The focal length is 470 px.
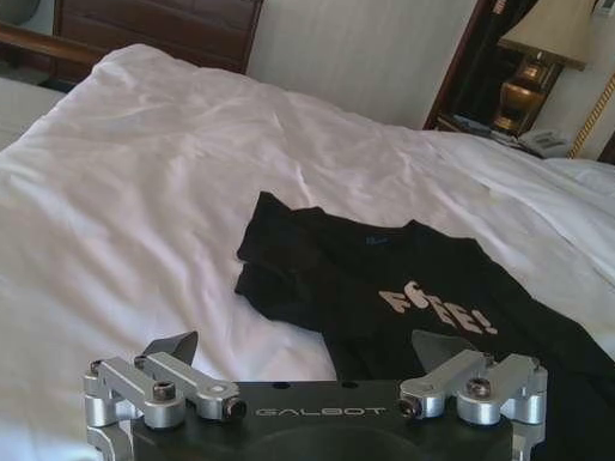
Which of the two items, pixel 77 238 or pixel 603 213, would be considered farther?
pixel 603 213

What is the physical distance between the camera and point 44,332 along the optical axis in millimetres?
335

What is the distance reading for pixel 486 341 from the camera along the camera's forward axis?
549mm

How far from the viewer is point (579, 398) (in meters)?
0.496

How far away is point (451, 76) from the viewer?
3.556 meters

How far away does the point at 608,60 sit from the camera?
2.295 m

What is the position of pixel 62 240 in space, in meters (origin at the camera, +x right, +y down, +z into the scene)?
(-0.238, 0.009, 0.443)

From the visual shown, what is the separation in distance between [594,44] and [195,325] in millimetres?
2679

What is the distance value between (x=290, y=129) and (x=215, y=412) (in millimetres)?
1019

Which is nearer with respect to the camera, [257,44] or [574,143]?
[574,143]

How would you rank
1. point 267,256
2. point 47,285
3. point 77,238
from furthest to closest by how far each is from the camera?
point 267,256, point 77,238, point 47,285

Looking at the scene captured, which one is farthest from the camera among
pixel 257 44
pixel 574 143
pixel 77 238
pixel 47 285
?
pixel 257 44

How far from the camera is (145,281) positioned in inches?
17.40

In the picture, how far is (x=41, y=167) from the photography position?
1.784 ft

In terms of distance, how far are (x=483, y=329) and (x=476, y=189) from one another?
0.704m

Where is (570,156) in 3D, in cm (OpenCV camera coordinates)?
(126.8, -35.9, 234.3)

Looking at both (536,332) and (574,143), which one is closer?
(536,332)

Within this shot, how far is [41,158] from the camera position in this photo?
1.866 ft

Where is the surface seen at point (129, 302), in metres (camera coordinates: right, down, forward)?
(-0.157, 0.064, 0.408)

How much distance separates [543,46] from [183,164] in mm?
2162

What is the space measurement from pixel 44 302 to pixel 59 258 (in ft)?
0.221

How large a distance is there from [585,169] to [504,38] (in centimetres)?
93.9

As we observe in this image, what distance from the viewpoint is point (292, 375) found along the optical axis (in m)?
0.393
